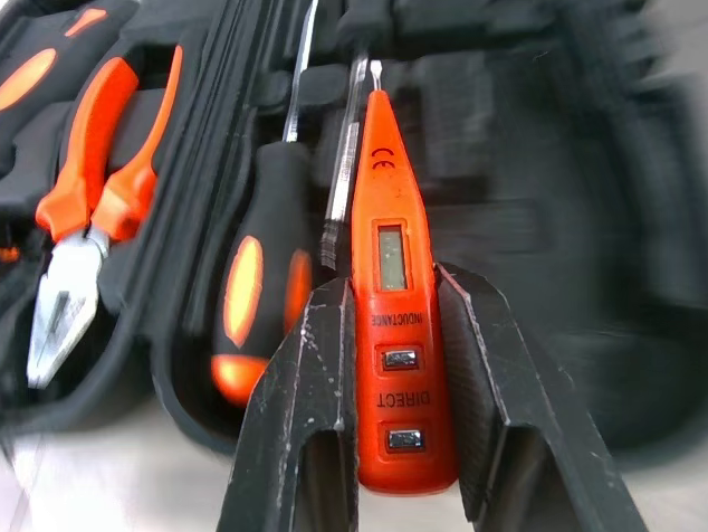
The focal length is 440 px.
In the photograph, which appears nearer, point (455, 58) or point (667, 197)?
point (667, 197)

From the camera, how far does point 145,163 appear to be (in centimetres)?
14.9

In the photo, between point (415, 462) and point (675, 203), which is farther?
point (675, 203)

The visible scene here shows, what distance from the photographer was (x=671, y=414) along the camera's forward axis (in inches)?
3.75

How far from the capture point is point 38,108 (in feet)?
0.589

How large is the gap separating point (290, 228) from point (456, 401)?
0.230 ft

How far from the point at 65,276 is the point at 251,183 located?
66mm

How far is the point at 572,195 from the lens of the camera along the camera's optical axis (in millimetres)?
123

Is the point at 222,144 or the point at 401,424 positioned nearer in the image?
the point at 401,424

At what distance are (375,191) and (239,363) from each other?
53mm

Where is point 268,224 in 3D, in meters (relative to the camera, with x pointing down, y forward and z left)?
(-0.012, 0.126, 0.024)

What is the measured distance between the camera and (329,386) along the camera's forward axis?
0.061m

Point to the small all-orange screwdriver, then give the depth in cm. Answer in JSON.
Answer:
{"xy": [390, 277], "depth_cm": 9.0}

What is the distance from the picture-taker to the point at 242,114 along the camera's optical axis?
0.148 metres

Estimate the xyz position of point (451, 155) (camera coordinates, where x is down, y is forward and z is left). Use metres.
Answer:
(-0.033, 0.130, -0.029)

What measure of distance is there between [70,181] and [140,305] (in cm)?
6.6

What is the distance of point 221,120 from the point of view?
146 millimetres

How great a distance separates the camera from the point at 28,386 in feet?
0.409
